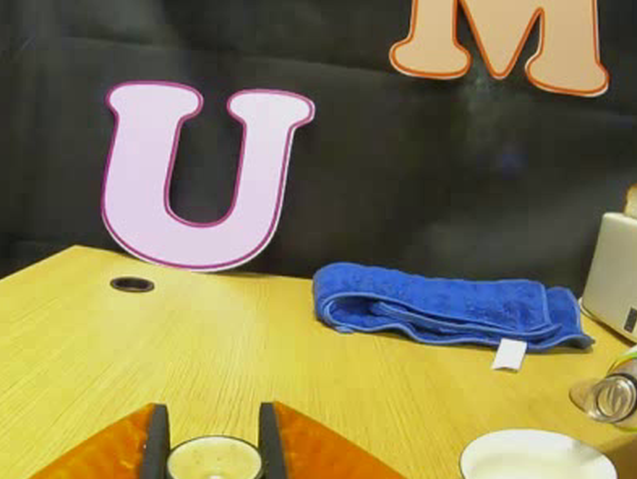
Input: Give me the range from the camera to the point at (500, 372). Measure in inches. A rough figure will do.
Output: around 19in
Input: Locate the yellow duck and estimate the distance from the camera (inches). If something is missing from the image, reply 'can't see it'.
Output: can't see it
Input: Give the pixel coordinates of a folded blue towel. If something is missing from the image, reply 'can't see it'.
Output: (444, 307)
